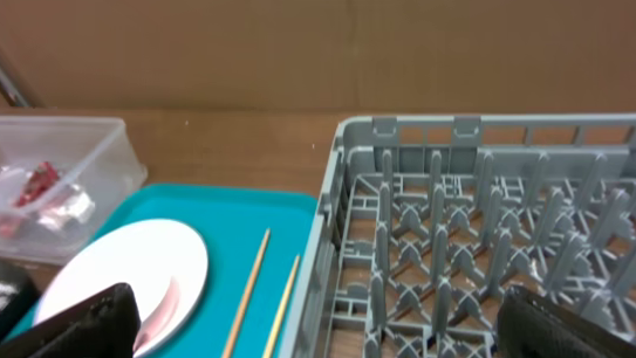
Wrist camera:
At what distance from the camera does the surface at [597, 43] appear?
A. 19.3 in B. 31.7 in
A
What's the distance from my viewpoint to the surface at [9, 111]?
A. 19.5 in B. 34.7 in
B
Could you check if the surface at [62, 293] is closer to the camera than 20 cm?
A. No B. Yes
A
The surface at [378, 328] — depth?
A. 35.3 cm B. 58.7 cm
A
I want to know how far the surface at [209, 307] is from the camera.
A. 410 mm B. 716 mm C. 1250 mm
A
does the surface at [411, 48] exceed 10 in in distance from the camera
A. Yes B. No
A
